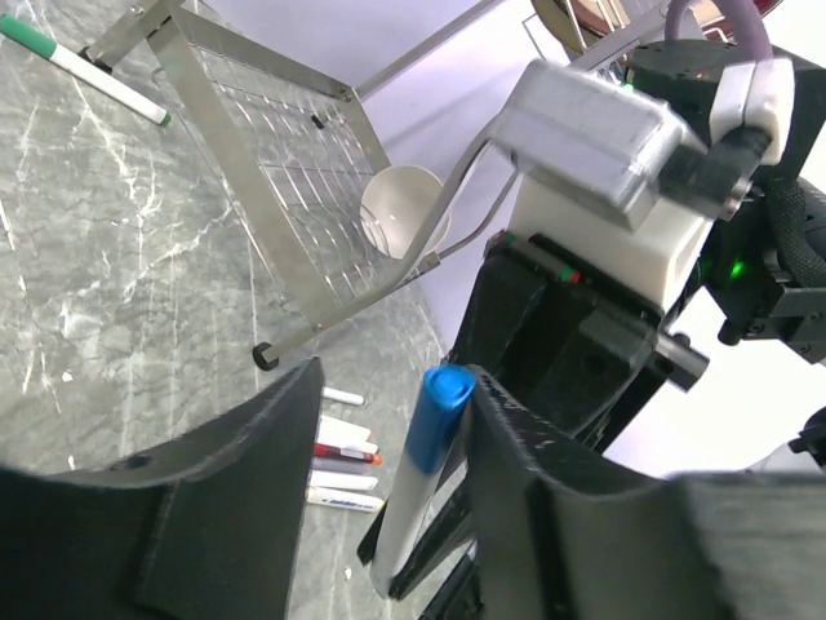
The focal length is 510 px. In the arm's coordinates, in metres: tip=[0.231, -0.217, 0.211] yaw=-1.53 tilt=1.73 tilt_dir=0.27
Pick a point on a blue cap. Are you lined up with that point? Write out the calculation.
Blue cap: at (448, 386)
Where the gripper would land if it went straight down: (391, 373)
Offset right in the image ≈ -0.006 m (measured parallel to the ground, though from here the point appears right of the landing spot)
Offset up in the image ≈ -0.025 m
Image right, in the arm's axes = (cos(yaw), sin(yaw)) = (cos(-1.53), sin(-1.53)) = (0.041, -0.999)
Image up, in the arm's axes = (-sin(yaw), cos(yaw)) = (0.999, 0.041)
Move = offset right × image right + offset up × image up = -0.006 × (0.041, -0.999) + (-0.025) × (0.999, 0.041) = (-0.025, 0.005) m
New position = tip + move = (0.231, -0.217) + (-0.025, 0.005) = (0.206, -0.212) m
Length of the move = √((-0.025)² + 0.005²) = 0.025 m
Lined up (within 0.02 m)? 0.025 ≥ 0.02, so no
